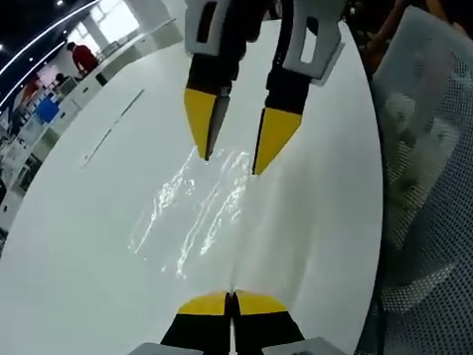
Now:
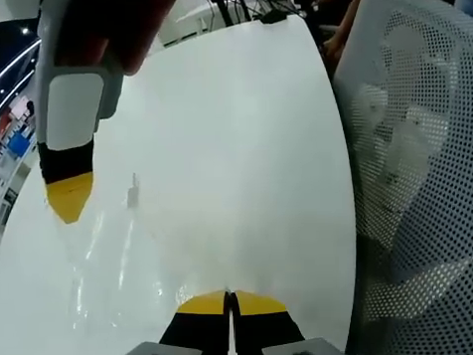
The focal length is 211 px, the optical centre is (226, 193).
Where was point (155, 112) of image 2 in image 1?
hidden
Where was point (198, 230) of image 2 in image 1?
[257, 185]
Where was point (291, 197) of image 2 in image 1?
[334, 169]
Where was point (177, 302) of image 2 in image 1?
[234, 244]
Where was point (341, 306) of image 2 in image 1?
[368, 254]
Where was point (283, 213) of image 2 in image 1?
[327, 179]
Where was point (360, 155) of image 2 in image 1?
[386, 147]
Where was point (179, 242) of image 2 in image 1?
[239, 194]
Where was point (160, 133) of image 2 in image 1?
hidden
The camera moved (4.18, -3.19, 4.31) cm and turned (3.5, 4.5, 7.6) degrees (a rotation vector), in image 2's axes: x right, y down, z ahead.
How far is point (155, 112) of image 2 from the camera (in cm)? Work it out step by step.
In image 1: hidden, so can't triangulate
Depth ≈ 36.2 cm
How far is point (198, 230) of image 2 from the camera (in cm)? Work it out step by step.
In image 1: (257, 185)
Lens distortion: small
Without the rotation = (257, 185) rotated by (-3.5, -4.5, -7.6) degrees = (240, 195)
Disparity in x = 240 - 198 = 42 px
Pixels from centre = 240 - 226 = 14 px
Depth = (focal length · move right - pixels from centre · move ahead) / disparity = (211 · 4.18 - 14 · 4.31) / 42 = (881.98 - 60.34) / 42 = 821.64 / 42 = 19.6 cm
